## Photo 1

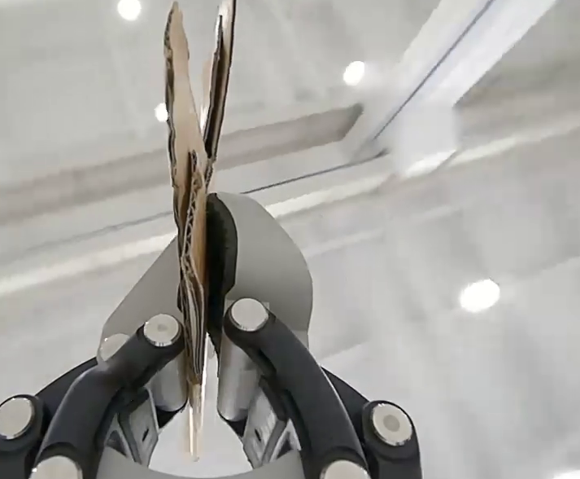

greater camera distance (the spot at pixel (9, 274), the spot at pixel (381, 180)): the spot at pixel (381, 180)
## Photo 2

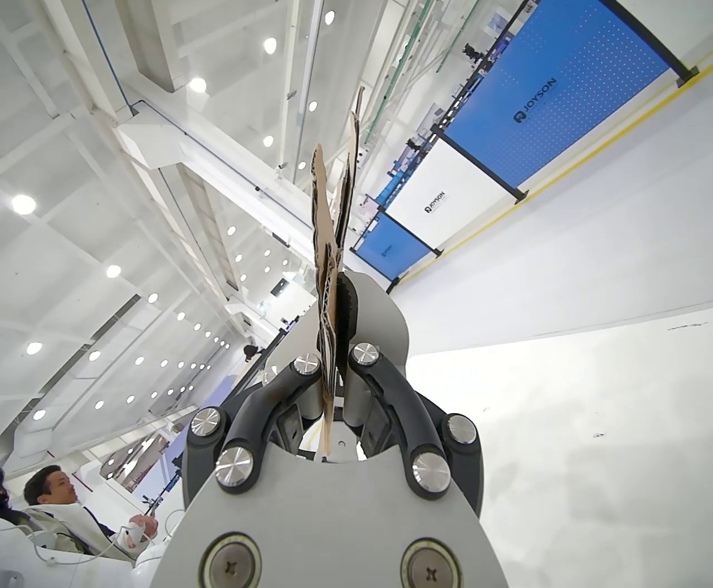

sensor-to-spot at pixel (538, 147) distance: 2.23 m
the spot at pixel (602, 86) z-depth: 1.68 m
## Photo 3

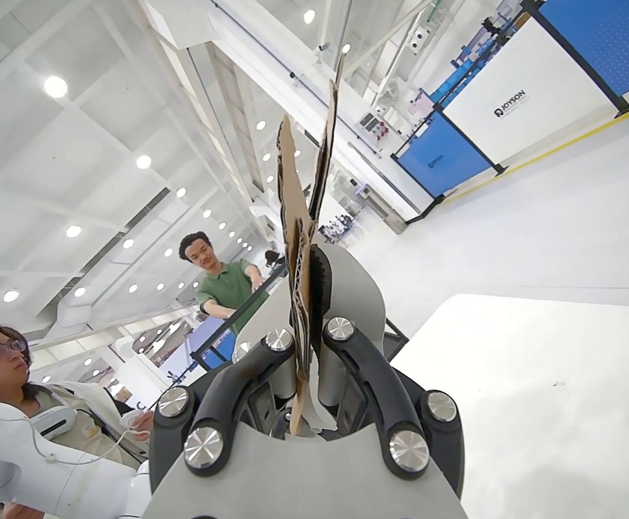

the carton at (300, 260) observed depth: 0.10 m
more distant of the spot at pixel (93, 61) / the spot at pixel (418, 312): the spot at pixel (93, 61)
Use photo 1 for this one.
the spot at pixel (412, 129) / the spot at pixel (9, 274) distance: 3.52 m
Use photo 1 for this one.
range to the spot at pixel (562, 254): 3.70 m
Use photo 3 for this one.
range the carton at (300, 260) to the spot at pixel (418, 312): 2.33 m
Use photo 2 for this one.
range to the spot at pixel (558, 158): 2.21 m
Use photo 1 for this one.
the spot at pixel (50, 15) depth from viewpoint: 3.22 m
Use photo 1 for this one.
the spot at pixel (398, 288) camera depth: 3.37 m
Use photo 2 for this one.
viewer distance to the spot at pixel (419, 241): 3.89 m
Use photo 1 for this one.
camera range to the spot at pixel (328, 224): 3.49 m
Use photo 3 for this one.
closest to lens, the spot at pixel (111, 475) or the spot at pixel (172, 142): the spot at pixel (111, 475)
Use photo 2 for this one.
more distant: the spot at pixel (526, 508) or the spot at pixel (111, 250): the spot at pixel (111, 250)
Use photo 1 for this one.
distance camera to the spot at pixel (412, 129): 3.44 m
